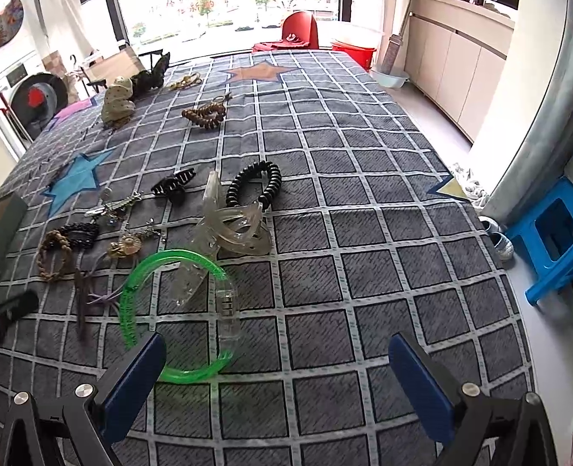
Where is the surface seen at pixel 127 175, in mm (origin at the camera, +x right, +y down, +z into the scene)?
(-172, -67, 246)

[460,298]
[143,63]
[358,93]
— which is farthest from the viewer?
[143,63]

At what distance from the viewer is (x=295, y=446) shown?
0.108 meters

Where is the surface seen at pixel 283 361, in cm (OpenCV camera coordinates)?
(-0.1, 7.4, 13.9)

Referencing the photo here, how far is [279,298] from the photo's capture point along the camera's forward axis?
0.537ft

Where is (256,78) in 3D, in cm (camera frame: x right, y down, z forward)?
(-4.8, -26.1, 38.7)

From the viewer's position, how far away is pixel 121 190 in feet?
0.761

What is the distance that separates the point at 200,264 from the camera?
0.137 metres

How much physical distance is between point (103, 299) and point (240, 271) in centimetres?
10.9

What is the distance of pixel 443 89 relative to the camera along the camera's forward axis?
131.4 centimetres

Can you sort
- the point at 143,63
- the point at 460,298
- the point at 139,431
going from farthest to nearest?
the point at 143,63, the point at 460,298, the point at 139,431

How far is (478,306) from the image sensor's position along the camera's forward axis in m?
0.150

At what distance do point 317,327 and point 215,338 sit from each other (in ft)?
0.207

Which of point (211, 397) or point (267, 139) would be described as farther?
point (267, 139)

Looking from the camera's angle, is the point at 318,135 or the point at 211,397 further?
the point at 318,135

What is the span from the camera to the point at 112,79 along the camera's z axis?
122.8cm

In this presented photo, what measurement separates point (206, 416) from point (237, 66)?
0.545m

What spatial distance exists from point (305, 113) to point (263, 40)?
2106 millimetres

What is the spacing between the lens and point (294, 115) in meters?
0.300

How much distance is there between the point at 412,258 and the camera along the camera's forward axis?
0.178 metres

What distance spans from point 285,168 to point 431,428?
0.222 metres

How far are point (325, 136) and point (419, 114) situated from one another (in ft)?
5.276
